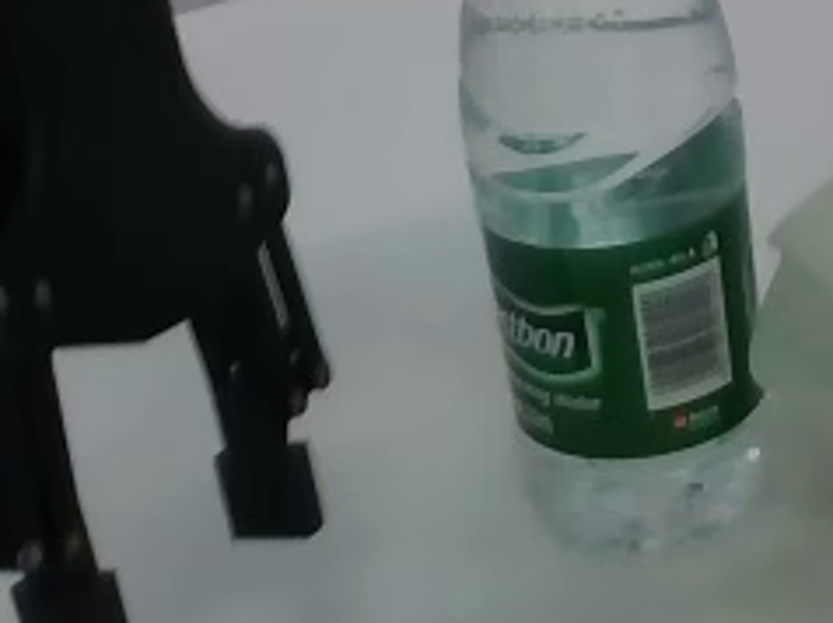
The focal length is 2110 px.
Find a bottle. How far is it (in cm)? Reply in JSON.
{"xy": [596, 47], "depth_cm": 43.0}
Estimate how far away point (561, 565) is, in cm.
49.2
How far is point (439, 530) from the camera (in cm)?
51.3
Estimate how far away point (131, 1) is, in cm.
36.8
